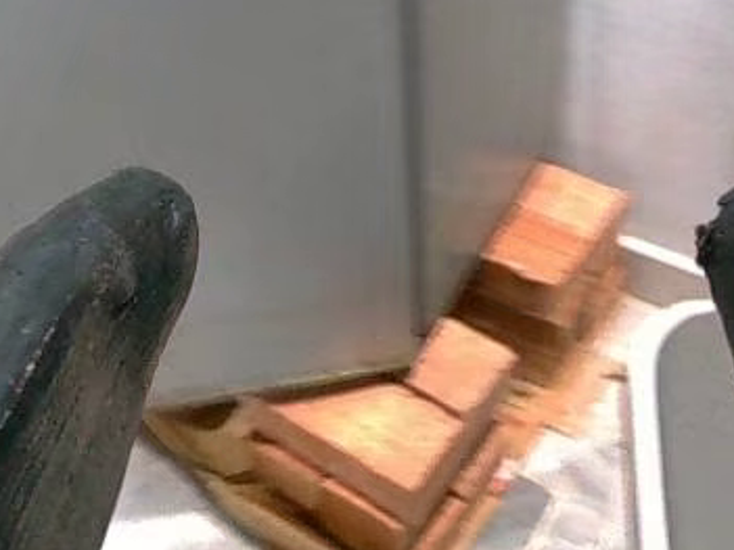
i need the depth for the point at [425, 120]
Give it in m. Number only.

0.637

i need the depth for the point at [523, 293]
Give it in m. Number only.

0.921

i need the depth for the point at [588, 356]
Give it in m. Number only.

1.057

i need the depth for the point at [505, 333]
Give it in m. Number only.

0.977

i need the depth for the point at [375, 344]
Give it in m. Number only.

0.789

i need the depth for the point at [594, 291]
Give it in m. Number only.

1.029

